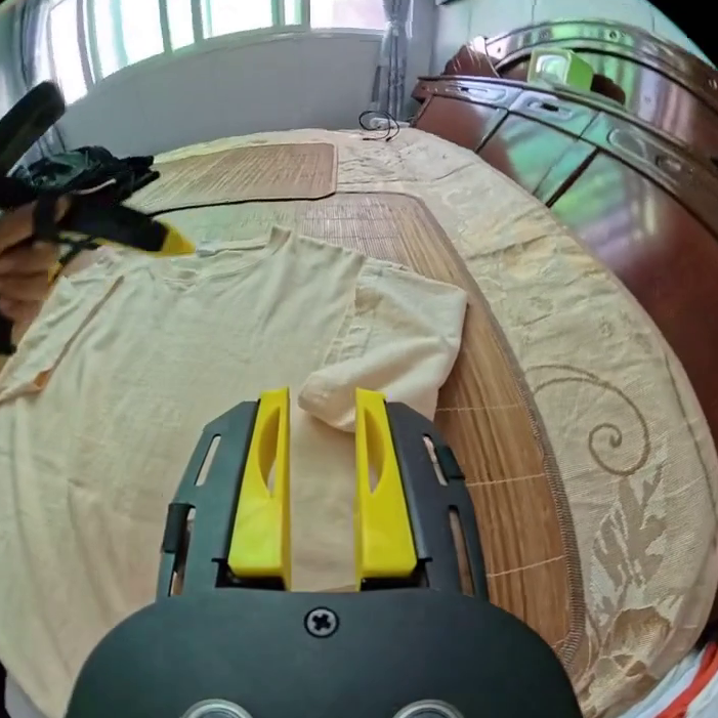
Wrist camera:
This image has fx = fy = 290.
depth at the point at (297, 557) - 14.9 cm.
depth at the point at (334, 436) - 20.6 cm.
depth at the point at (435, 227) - 45.2 cm.
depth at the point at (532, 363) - 26.7 cm.
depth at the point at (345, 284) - 32.4 cm.
